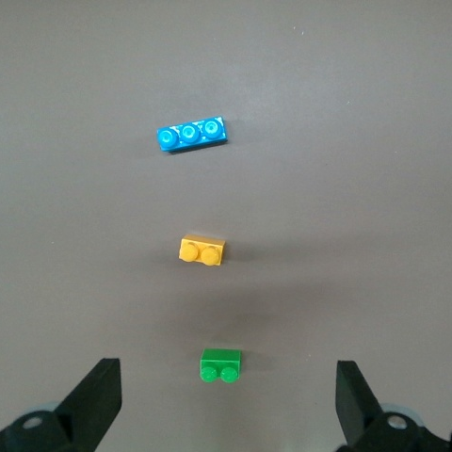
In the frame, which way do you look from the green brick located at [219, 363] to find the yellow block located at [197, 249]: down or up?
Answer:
up
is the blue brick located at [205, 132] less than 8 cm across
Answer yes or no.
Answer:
Yes.
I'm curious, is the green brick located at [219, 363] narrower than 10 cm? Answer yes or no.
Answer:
Yes.
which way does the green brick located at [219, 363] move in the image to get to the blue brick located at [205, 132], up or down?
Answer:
up
